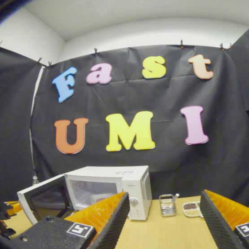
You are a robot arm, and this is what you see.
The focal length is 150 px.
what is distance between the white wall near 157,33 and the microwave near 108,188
about 159.6 centimetres
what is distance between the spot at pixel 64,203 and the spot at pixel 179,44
about 161.4 centimetres
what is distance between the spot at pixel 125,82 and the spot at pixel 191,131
about 67.5 centimetres
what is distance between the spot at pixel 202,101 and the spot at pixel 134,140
about 60.3 centimetres
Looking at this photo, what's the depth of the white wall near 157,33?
about 118.4 centimetres
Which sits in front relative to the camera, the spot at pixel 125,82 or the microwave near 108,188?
the microwave near 108,188
